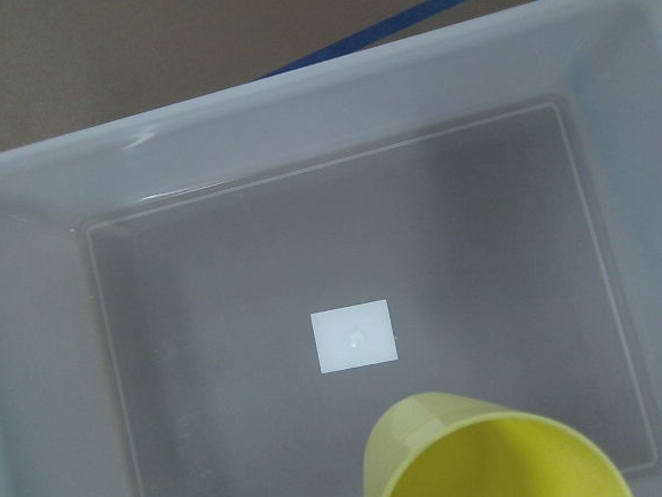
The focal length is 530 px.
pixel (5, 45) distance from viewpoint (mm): 344
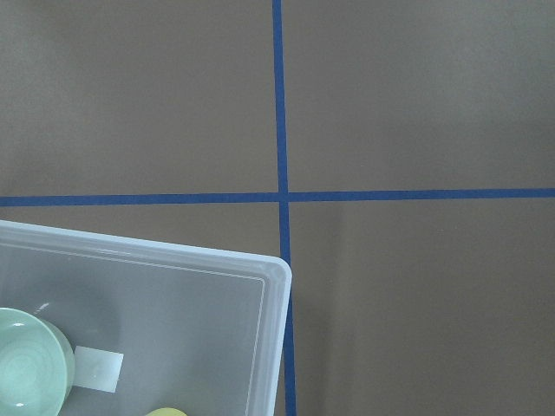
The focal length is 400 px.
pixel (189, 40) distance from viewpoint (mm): 440
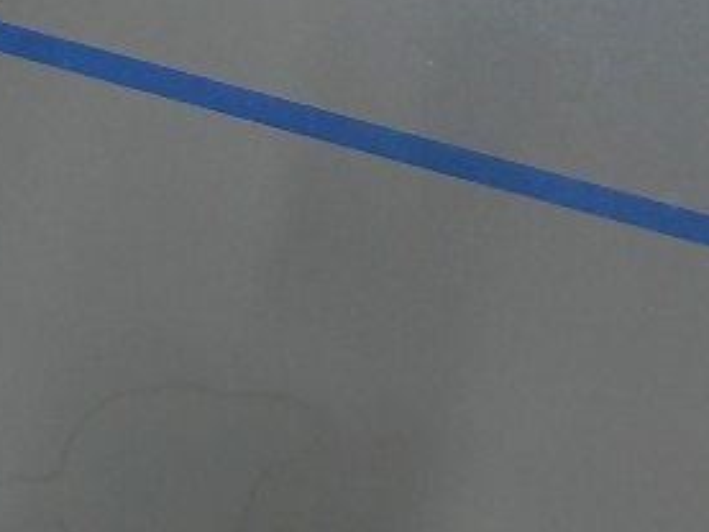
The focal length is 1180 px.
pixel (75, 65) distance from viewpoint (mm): 399
